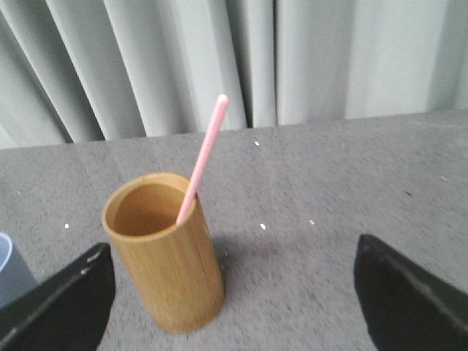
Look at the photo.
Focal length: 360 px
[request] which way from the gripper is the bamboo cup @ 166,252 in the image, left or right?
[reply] left
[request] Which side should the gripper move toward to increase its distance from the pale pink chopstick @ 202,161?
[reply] right
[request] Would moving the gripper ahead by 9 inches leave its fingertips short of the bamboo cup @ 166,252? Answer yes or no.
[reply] no
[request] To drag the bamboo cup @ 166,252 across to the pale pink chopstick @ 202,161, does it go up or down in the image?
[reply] up
